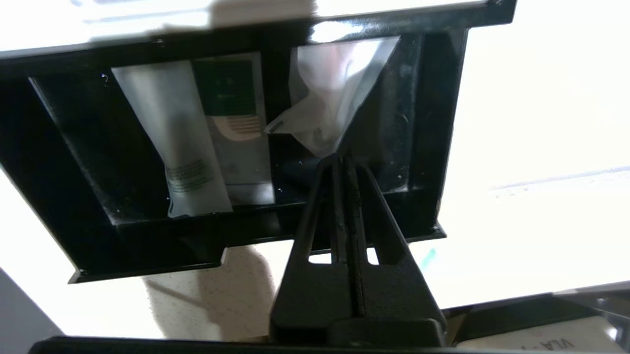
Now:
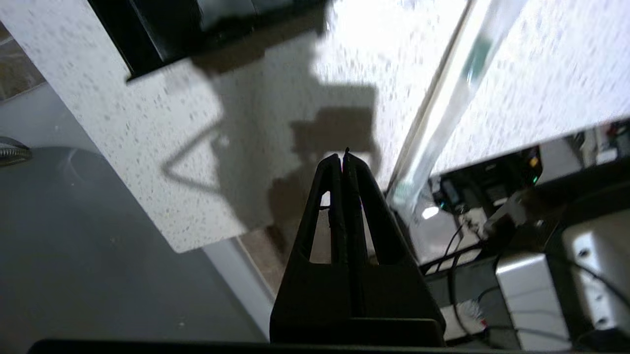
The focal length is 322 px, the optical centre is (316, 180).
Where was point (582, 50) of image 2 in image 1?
[515, 239]
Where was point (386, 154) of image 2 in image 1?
hidden
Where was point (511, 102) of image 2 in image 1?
[454, 266]
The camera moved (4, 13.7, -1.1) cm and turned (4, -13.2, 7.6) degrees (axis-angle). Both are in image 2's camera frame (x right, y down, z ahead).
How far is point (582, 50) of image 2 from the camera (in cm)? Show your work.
In image 1: (515, 239)
Lens distortion: small
Without the rotation = (515, 239) rotated by (-4, 13.2, -7.6) degrees = (651, 239)
Disparity in y = 239 - 50 = 189 px
Pixels from centre = 239 - 180 = 59 px
Depth = (focal length * move down - pixels from centre * move ahead) / disparity = (322 * 13.7 - 59 * (-1.1)) / 189 = (4411.4 - (-64.9)) / 189 = 4476.3 / 189 = 23.7 cm
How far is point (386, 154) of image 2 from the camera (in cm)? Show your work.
In image 1: hidden, so can't triangulate
Depth: about 28.1 cm
